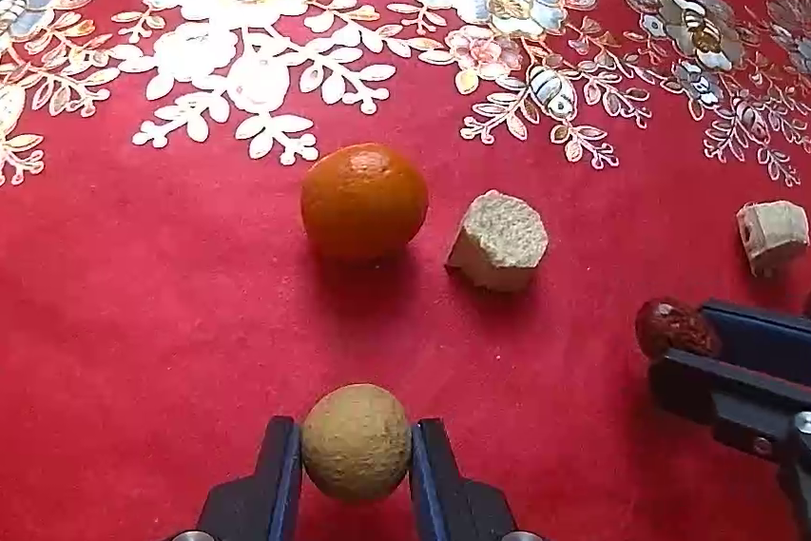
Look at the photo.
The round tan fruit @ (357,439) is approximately 2 centimeters in width.
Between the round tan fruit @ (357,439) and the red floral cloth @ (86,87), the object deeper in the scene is the red floral cloth.
